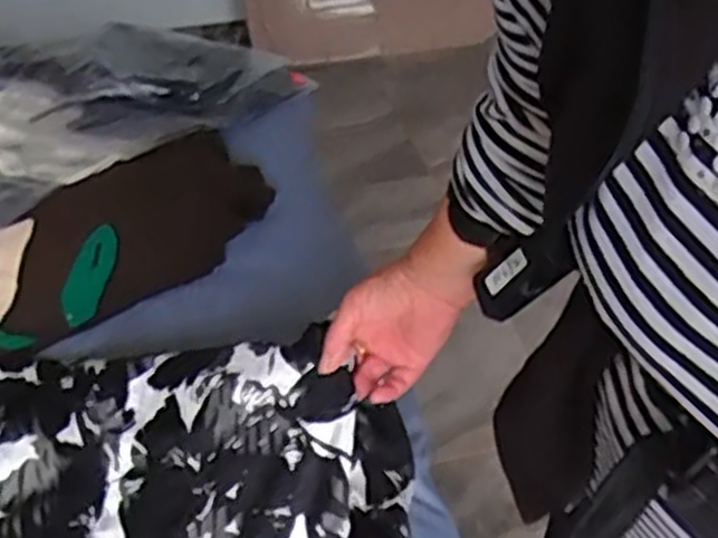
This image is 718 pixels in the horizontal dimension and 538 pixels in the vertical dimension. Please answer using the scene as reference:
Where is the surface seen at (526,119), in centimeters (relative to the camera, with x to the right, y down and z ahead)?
(9.3, -8.2, 46.9)

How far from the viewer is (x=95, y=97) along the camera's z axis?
3.772 ft

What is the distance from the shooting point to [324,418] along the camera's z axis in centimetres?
62.3

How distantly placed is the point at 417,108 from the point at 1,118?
113.7cm

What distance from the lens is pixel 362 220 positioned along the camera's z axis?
178.0 cm

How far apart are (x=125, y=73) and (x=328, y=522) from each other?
0.781 m

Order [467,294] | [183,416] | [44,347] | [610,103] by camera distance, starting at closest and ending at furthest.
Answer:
1. [610,103]
2. [467,294]
3. [183,416]
4. [44,347]

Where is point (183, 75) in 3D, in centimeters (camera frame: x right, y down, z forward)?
(-25.1, -27.8, 121.1)

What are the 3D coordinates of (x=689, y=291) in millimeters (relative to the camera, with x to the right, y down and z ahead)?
(109, 8, 281)

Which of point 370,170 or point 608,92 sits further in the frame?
point 370,170

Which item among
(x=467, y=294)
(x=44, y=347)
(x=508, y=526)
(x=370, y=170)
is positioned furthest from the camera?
(x=370, y=170)

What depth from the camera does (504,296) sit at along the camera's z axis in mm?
540

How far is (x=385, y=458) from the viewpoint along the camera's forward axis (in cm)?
75.7

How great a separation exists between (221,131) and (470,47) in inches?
49.12

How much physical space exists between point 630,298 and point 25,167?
2.899ft

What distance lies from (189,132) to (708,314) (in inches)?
35.05

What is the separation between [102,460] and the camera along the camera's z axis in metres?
0.688

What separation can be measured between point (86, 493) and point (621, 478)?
1.517ft

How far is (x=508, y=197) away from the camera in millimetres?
511

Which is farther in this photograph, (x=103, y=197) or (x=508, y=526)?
(x=508, y=526)

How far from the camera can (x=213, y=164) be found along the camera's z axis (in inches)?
41.33

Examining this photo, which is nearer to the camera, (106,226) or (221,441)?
(221,441)

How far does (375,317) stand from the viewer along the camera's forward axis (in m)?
0.616
